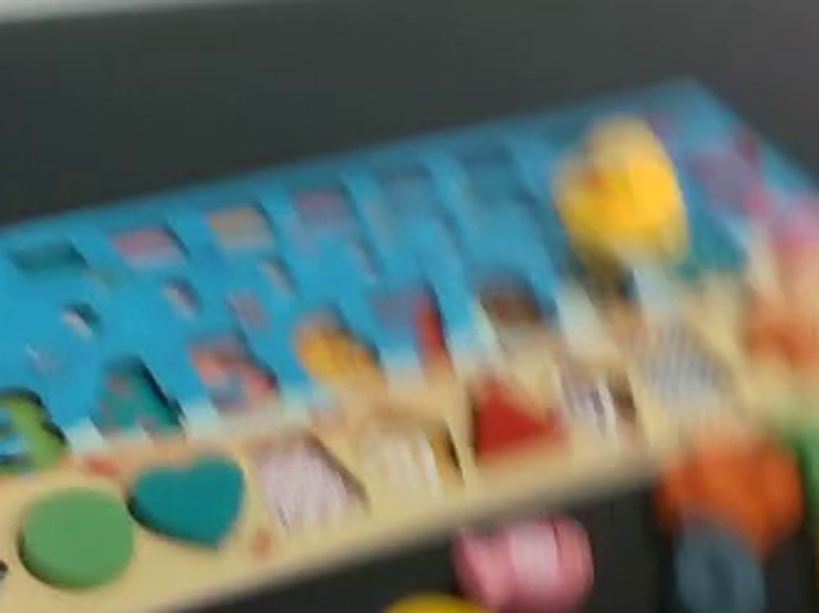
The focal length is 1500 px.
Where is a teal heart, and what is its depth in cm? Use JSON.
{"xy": [186, 503], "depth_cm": 46.1}
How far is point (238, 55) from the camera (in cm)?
65.9
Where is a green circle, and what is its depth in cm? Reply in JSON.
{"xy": [77, 535], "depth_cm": 44.9}
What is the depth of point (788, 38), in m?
0.723
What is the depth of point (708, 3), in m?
0.737
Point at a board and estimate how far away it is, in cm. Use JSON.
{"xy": [429, 334], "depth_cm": 53.3}
